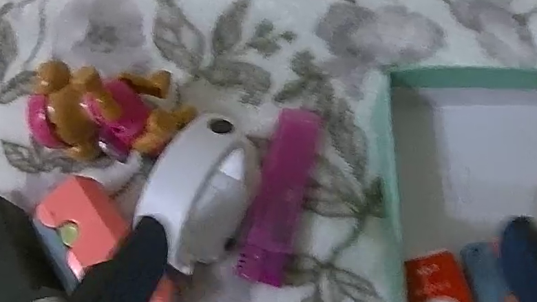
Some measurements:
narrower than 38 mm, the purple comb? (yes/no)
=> Yes.
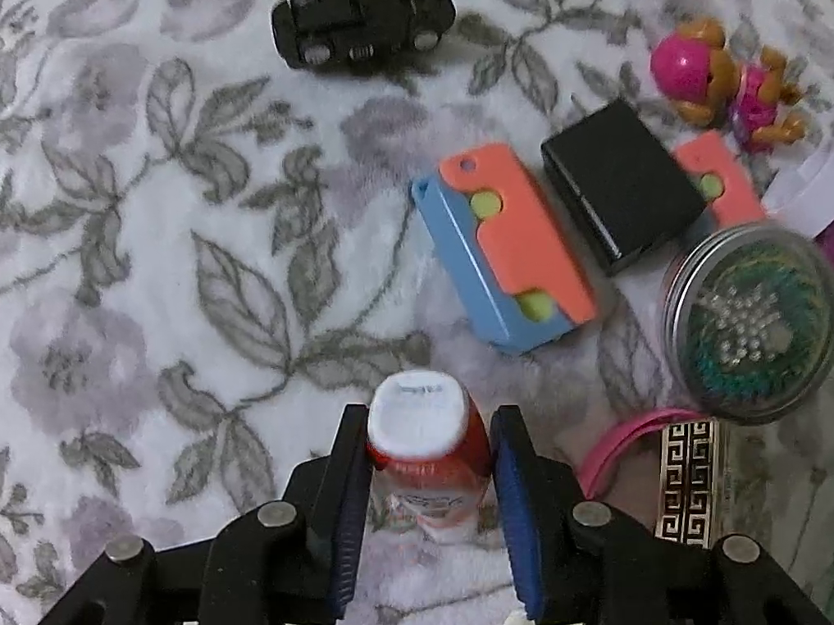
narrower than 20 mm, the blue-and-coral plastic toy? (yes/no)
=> No.
